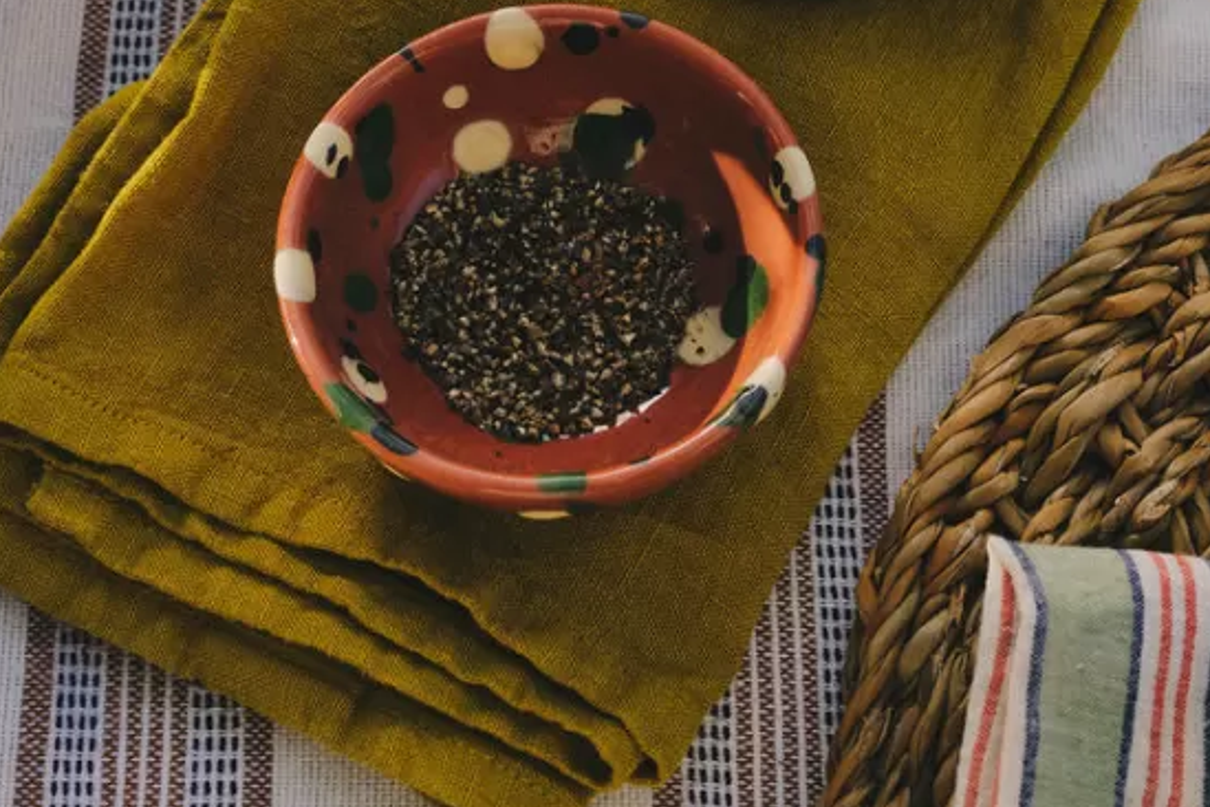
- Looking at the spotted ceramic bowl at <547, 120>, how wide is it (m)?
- Looks like 0.096 meters.
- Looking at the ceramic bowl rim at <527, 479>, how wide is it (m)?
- Looks like 0.089 meters.
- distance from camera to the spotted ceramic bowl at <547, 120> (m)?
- I'd say 0.574 meters.
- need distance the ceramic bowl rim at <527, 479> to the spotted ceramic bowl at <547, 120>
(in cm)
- About 7.8 centimeters.
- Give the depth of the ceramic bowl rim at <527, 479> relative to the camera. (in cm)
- Roughly 52.2 centimeters from the viewpoint.
